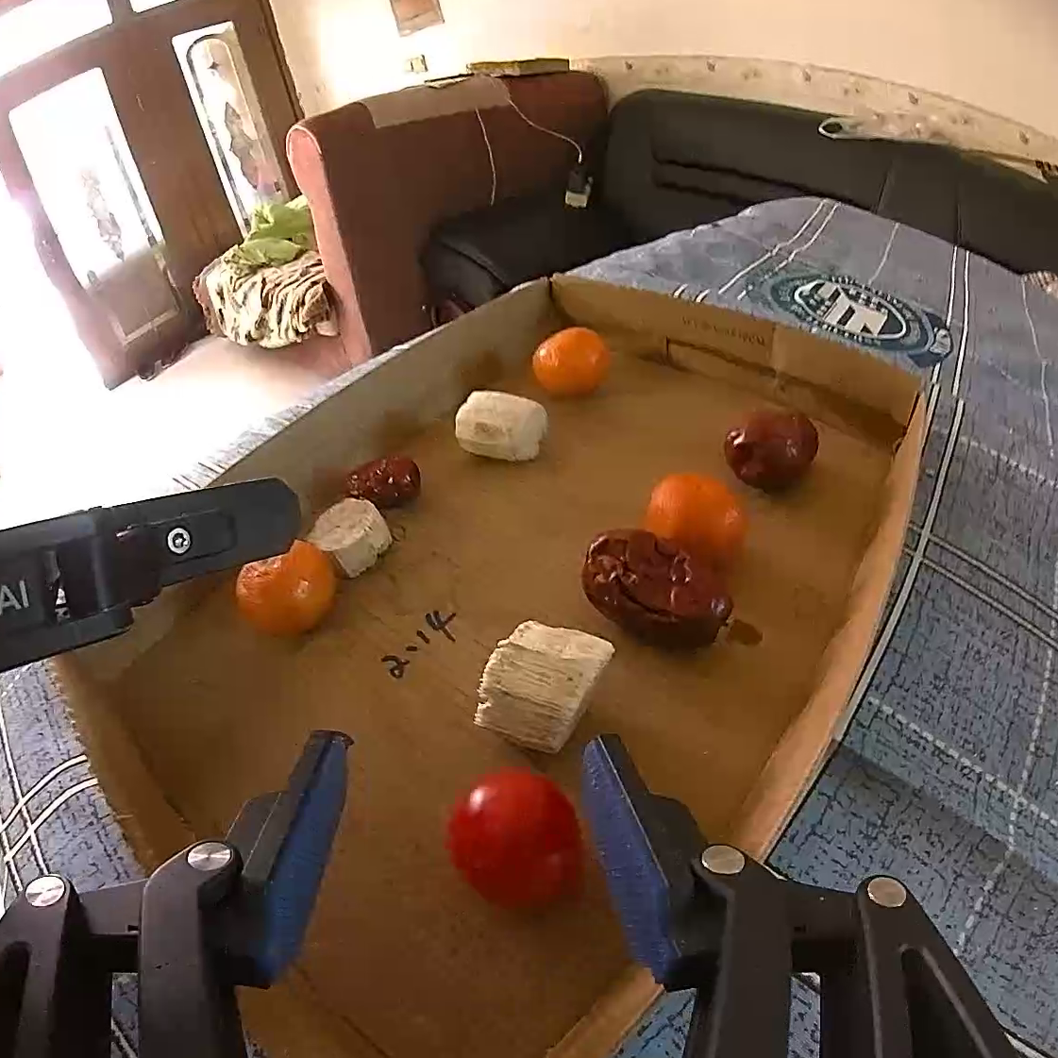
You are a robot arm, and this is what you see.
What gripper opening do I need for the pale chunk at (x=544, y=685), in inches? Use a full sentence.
The pale chunk at (x=544, y=685) is approximately 1.0in in width.
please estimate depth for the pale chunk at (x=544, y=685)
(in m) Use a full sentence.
The pale chunk at (x=544, y=685) appears at a camera distance of 0.132m.
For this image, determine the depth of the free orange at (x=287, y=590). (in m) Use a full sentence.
The free orange at (x=287, y=590) has a depth from the camera of 0.176m.
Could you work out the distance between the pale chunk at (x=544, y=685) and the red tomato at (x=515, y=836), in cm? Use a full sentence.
Measured point to point, the pale chunk at (x=544, y=685) and the red tomato at (x=515, y=836) are 3.7cm apart.
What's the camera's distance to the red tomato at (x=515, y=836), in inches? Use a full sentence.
The red tomato at (x=515, y=836) lies at roughly 4.3in from the camera.
